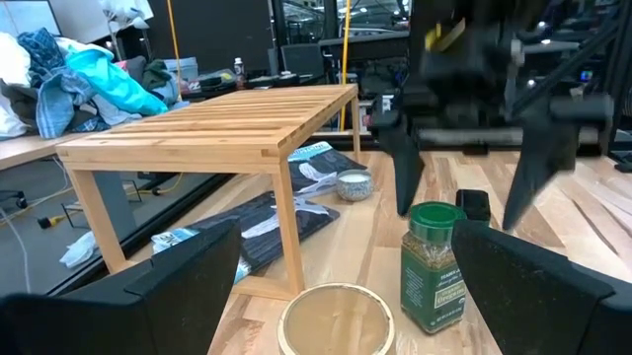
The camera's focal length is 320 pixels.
How far forward must the end effector still travel before its fingertips come level with the lid at (435,216)?
Answer: 5.0 in
Find the left/right offset of the lid at (435,216) relative to the tips of the gripper.
Answer: right 3.2 in
